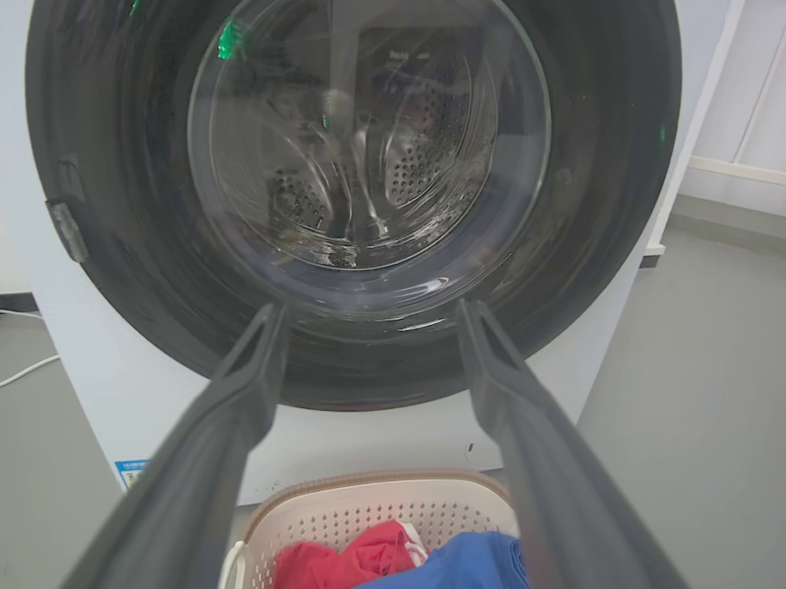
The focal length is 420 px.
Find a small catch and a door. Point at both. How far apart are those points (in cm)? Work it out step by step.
Small catch: at (66, 229), depth ~ 30.1 cm
Door: at (104, 116), depth ~ 28.8 cm
Offset across the image ~ 8.6 cm
Depth offset = 30.1 - 28.8 = 1.3 cm
Straight-line distance = sqrt(offset across the image**2 + depth offset**2) = sqrt(8.6**2 + 1.3**2) = 8.7 cm
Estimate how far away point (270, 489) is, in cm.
54.4
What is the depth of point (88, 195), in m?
0.296
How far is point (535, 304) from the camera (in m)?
0.415
